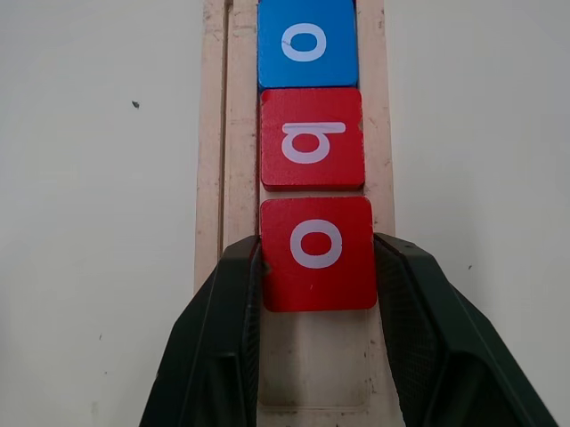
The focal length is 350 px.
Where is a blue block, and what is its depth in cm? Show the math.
Pixel: (305, 36)
Endpoints: (258, 44), (356, 44)
Size in the image = 356 - 258 = 98 px
True size ≈ 3.0 cm
Depth = focal length × true size / size in the image = 350 × 3.0 / 98 = 10.7 cm
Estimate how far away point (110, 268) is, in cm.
10.9
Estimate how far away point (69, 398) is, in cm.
10.5
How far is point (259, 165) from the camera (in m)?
0.107
